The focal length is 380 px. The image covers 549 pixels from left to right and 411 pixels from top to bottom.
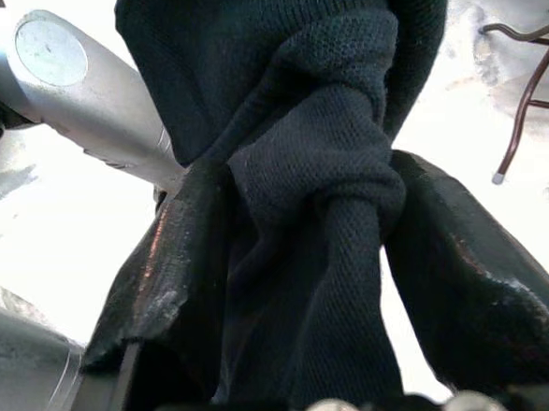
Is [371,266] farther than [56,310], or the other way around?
[56,310]

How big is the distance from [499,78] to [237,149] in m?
1.15

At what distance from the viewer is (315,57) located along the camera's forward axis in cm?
7.5

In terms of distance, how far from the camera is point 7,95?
26.6 cm

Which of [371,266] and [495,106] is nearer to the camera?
[371,266]

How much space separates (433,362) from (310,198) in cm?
3.8

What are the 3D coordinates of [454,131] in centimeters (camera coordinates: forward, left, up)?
(95.8, -45.5, 18.9)

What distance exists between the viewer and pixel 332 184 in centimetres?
6.7

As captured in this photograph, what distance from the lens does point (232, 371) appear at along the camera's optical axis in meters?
0.10

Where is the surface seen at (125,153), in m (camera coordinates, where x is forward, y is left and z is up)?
(0.322, 0.129, 0.045)

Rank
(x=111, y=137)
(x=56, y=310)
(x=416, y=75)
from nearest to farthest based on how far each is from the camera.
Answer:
1. (x=416, y=75)
2. (x=111, y=137)
3. (x=56, y=310)

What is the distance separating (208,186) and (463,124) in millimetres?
1039

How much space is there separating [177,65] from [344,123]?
0.07 metres

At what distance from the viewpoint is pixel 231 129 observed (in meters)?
0.11

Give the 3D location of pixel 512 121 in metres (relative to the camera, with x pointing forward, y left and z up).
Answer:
(0.976, -0.615, 0.216)

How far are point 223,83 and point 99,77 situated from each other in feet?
0.75

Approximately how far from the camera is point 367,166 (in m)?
0.07

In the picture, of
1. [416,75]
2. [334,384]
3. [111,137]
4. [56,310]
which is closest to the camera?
[334,384]

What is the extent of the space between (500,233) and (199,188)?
5.4cm

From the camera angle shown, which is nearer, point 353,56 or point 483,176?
point 353,56

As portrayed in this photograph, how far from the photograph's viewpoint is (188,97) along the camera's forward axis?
0.12 m

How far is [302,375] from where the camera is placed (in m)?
0.07

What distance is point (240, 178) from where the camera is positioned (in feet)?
0.27
